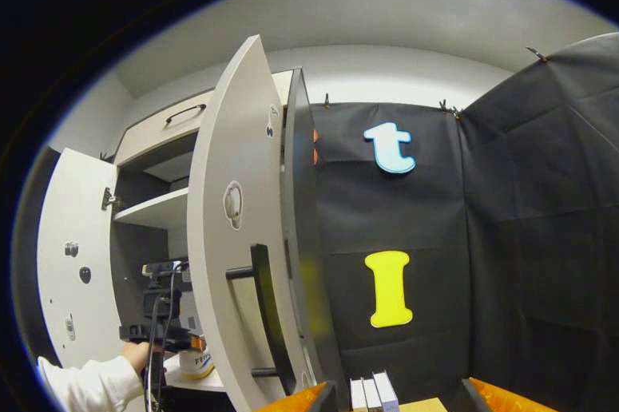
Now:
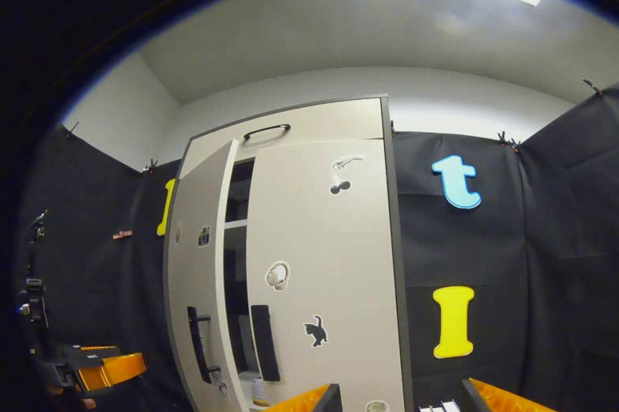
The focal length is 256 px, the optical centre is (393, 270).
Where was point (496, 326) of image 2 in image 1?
[436, 292]
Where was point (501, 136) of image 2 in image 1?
[442, 104]
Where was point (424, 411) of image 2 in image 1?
[354, 384]
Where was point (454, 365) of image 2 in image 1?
[393, 335]
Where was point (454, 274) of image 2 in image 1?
[388, 239]
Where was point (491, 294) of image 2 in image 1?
[428, 258]
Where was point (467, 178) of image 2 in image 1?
[401, 143]
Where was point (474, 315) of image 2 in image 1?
[411, 281]
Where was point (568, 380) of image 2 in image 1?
[516, 349]
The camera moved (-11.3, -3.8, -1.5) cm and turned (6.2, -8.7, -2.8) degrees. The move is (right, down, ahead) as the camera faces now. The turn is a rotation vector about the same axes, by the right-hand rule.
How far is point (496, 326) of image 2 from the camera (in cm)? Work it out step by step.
Same point in image 1: (436, 292)
Lens distortion: too large to triangulate
Depth by eye ≈ 98.8 cm
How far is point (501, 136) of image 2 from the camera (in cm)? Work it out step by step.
Same point in image 1: (442, 104)
Lens distortion: too large to triangulate
Depth by eye ≈ 108.5 cm
